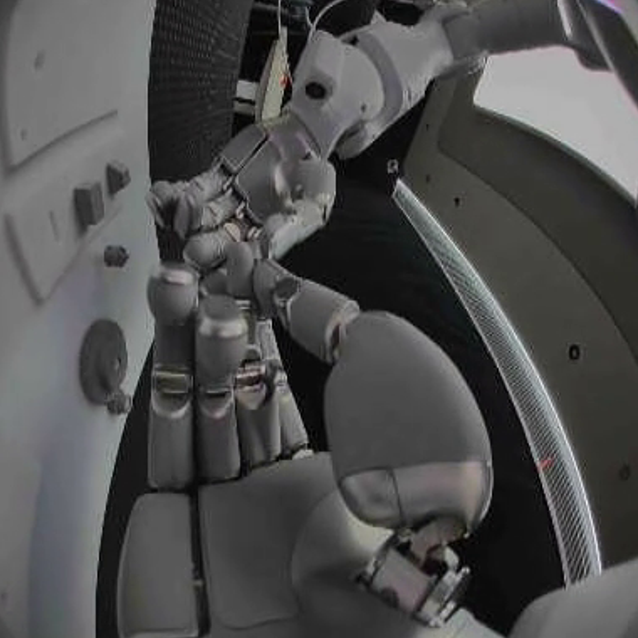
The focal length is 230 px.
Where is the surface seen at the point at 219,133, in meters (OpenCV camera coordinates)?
(-0.212, -0.322, 0.396)

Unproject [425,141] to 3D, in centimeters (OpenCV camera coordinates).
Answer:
(128.2, -170.4, 223.4)

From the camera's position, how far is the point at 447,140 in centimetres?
187.4

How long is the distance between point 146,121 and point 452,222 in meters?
2.434

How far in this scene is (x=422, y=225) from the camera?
245.0cm

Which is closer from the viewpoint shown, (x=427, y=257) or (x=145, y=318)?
(x=145, y=318)

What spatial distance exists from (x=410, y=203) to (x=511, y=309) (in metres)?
1.748

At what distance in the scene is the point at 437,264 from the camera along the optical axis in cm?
207.1

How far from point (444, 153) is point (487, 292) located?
132.0 cm

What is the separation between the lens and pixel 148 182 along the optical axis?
0.187 m

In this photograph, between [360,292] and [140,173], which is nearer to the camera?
[140,173]

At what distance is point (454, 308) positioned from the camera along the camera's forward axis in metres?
1.629

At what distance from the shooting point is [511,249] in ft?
4.336

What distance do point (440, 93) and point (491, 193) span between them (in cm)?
121.0

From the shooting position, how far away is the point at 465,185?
172.3 cm

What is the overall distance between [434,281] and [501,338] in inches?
26.98

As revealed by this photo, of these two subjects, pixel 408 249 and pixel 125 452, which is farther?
pixel 408 249

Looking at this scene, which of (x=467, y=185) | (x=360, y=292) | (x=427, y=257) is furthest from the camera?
(x=427, y=257)

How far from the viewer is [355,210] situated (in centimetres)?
234.4

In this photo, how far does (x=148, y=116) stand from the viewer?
0.500ft

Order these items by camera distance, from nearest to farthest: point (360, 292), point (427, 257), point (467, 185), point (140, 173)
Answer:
1. point (140, 173)
2. point (360, 292)
3. point (467, 185)
4. point (427, 257)

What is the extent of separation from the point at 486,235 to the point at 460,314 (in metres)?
0.599

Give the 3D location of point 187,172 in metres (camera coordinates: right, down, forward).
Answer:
(-0.205, -0.187, 0.290)
